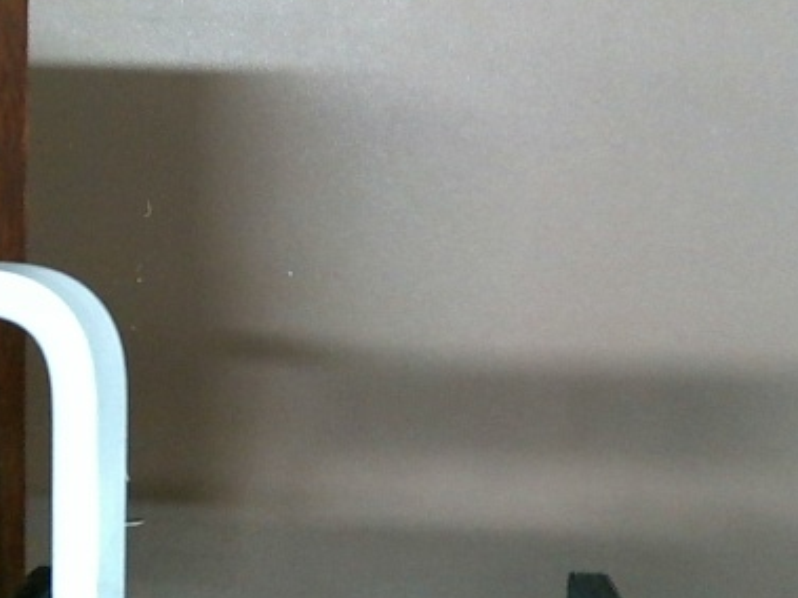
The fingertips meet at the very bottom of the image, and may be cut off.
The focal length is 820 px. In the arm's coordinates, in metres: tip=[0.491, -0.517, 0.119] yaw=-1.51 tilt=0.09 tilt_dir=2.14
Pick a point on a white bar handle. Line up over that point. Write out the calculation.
White bar handle: pixel (43, 302)
Where the gripper would land: (379, 406)
Offset right in the picture ≈ -0.039 m
Offset up in the picture ≈ 0.064 m
Picture right, in the arm's axes = (cos(yaw), sin(yaw)) = (cos(-1.51), sin(-1.51)) = (0.061, -0.998)
Picture up, in the arm's axes = (-sin(yaw), cos(yaw)) = (0.998, 0.061)
Move = offset right × picture right + offset up × picture up = -0.039 × (0.061, -0.998) + 0.064 × (0.998, 0.061) = (0.061, 0.043) m
Target = tip + move = (0.491, -0.517) + (0.061, 0.043) = (0.552, -0.474) m
Length of the move = √(0.061² + 0.043²) = 0.075 m
Lined up already (within 0.02 m)? 0.075 ≥ 0.02, so no
